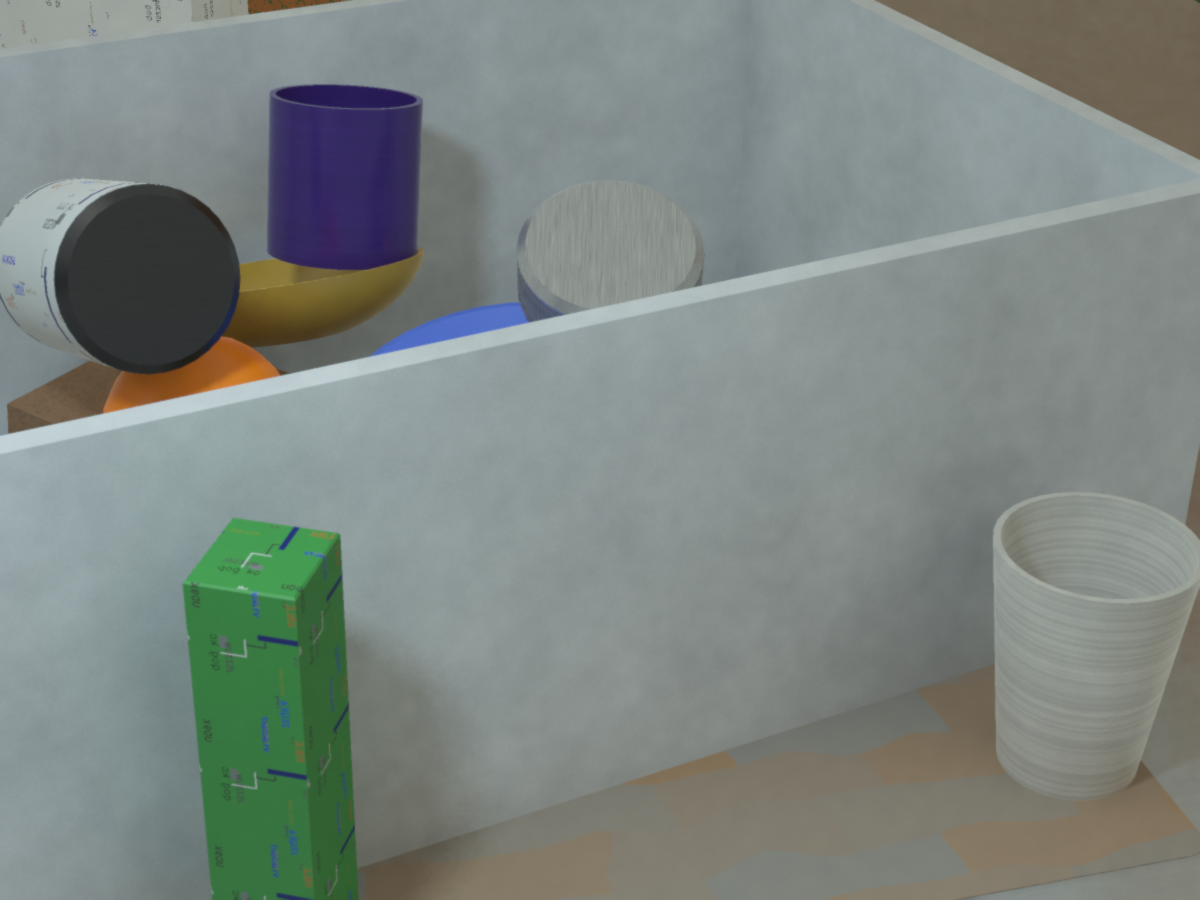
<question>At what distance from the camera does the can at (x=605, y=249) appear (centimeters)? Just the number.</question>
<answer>96.0</answer>
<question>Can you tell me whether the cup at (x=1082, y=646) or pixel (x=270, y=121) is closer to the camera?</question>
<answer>cup at (x=1082, y=646)</answer>
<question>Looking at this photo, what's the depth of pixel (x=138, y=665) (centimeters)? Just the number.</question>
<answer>76.0</answer>
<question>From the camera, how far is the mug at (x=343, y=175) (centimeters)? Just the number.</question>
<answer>101.5</answer>
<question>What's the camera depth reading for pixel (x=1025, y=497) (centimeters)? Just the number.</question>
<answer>94.4</answer>
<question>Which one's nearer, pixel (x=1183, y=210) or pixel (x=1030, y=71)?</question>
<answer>pixel (x=1183, y=210)</answer>
